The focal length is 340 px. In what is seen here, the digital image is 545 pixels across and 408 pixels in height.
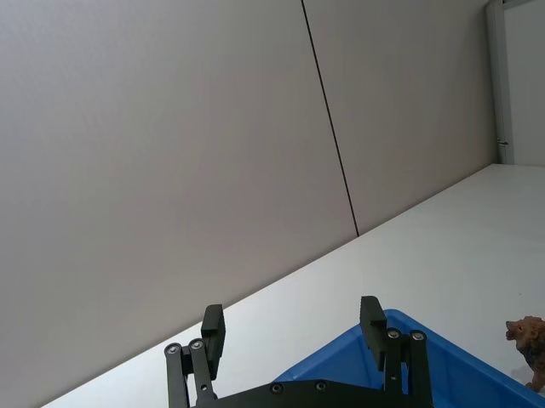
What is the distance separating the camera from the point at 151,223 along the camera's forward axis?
18.65 inches

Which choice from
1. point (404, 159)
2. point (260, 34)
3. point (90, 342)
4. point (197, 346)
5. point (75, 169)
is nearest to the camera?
point (197, 346)

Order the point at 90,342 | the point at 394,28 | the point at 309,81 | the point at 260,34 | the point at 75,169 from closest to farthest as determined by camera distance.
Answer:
1. the point at 75,169
2. the point at 90,342
3. the point at 260,34
4. the point at 309,81
5. the point at 394,28

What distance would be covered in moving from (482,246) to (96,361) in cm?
59.6

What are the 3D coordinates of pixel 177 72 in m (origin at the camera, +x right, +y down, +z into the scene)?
(-0.134, -0.175, 0.463)

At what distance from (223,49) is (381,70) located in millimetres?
301

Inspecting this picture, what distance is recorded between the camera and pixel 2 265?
0.40 m

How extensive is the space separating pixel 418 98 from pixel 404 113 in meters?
0.04

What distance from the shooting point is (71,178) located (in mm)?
420

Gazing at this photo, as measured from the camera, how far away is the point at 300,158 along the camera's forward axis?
56.9cm

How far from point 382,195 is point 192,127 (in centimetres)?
39.5

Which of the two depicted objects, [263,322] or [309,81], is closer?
[263,322]

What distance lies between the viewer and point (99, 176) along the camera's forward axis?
43.5cm

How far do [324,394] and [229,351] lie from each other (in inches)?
15.00

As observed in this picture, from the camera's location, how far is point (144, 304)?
48.6 centimetres

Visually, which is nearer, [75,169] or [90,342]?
[75,169]

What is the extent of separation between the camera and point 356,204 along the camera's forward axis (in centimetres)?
64.2

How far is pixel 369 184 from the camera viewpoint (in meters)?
0.65

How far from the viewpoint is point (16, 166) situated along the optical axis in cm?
39.4

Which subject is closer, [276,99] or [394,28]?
[276,99]

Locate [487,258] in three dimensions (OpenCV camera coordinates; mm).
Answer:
(313, 88, 487)

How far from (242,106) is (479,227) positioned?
17.53 inches

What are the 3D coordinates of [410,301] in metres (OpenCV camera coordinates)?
(0.184, 0.139, 0.452)
